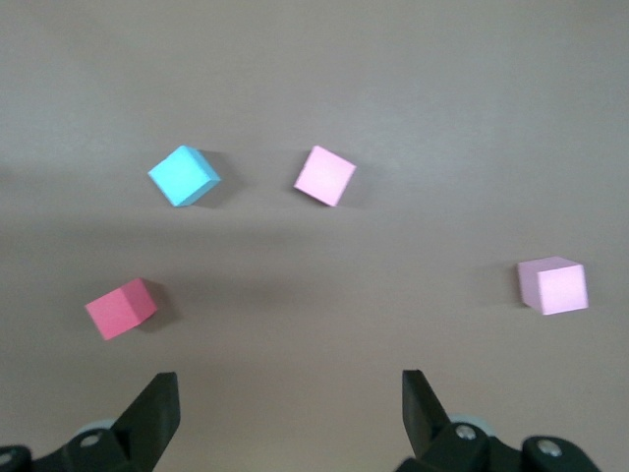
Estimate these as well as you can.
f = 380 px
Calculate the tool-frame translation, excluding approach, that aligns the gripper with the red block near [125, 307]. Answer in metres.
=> 0.254 m left, then 0.080 m down.
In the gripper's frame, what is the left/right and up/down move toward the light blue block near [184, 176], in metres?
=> 0.162 m left, then 0.101 m up.
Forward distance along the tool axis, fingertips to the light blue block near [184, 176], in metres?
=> Approx. 0.356 m.
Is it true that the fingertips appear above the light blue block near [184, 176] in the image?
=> No.
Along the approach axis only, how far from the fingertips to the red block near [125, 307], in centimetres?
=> Approx. 36.1 cm.
